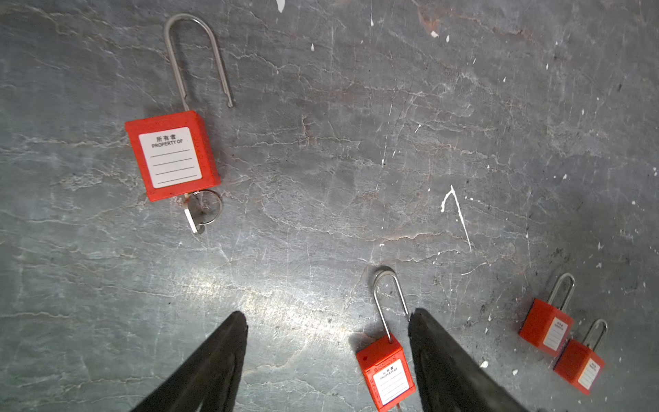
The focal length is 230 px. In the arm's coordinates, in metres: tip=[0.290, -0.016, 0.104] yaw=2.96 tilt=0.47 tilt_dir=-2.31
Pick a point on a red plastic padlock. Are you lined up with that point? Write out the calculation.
Red plastic padlock: at (580, 365)
Spot straight below the gripper: (295, 254)
Error right in the image ~ 0.334 m
Error up in the image ~ -0.150 m
Image right, in the arm's axes = (cos(yaw), sin(yaw)) = (cos(2.96), sin(2.96)) = (-0.984, 0.181)
Image up, in the arm's axes = (-sin(yaw), cos(yaw)) = (-0.181, -0.984)
Move = error right * image right + error up * image up = 0.334 * (-0.984, 0.181) + (-0.150) * (-0.181, -0.984) = (-0.302, 0.208) m
Goal = tip + move = (0.290, -0.016) + (-0.302, 0.208) = (-0.012, 0.192) m
Distance to move = sqrt((-0.302)**2 + 0.208**2) = 0.367 m
Lined up (within 0.02 m)? 0.367 >= 0.02, so no
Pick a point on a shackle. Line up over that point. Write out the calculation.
Shackle: at (388, 272)
Spot straight below the gripper: (295, 254)
Error right in the image ~ 0.083 m
Error up in the image ~ -0.021 m
Image right, in the arm's axes = (cos(yaw), sin(yaw)) = (cos(2.96), sin(2.96)) = (-0.984, 0.181)
Image up, in the arm's axes = (-sin(yaw), cos(yaw)) = (-0.181, -0.984)
Move = error right * image right + error up * image up = 0.083 * (-0.984, 0.181) + (-0.021) * (-0.181, -0.984) = (-0.078, 0.036) m
Goal = tip + move = (0.290, -0.016) + (-0.078, 0.036) = (0.212, 0.020) m
Distance to move = sqrt((-0.078)**2 + 0.036**2) = 0.086 m
Lined up already (within 0.02 m)? 0.086 >= 0.02, so no
